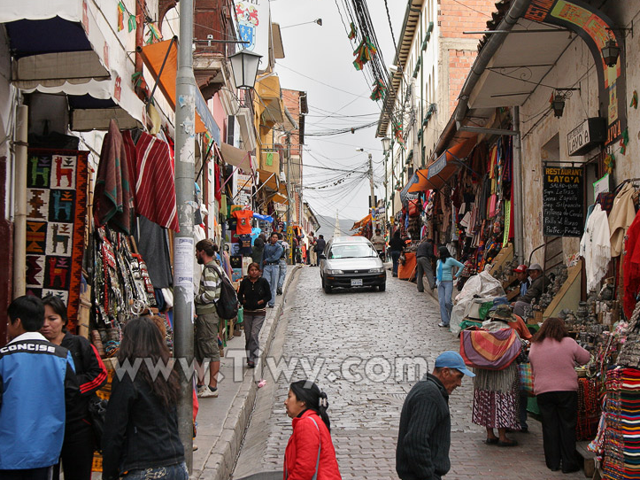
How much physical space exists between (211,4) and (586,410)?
33.9 ft

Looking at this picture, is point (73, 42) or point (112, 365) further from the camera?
point (112, 365)

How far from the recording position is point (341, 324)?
15.5m

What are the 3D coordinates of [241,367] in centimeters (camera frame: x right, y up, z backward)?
(-121, -197, -1105)

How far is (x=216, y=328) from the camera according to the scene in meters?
9.09

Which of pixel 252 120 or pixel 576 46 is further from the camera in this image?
pixel 252 120

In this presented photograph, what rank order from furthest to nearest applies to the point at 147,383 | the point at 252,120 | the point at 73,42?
the point at 252,120 > the point at 73,42 > the point at 147,383

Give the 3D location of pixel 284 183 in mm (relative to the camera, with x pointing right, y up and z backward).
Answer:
(-2068, 3308, -42068)

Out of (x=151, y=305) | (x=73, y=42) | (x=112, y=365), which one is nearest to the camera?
(x=73, y=42)

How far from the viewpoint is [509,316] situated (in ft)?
28.2

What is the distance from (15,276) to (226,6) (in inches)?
441

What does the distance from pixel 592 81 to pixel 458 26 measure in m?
17.1

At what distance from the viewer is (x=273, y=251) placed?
56.7 feet

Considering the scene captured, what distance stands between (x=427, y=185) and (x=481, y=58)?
1080 cm

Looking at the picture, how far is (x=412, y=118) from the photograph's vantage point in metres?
36.2

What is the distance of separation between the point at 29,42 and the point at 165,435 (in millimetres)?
2982

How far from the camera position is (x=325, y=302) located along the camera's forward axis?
19.6 metres

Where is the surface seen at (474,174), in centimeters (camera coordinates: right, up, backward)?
(396, 169, -1803)

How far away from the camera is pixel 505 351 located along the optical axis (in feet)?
25.8

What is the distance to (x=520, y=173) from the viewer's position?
14243mm

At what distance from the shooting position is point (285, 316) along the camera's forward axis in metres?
17.2

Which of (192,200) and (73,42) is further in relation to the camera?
(192,200)

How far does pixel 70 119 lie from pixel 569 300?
7.22 metres
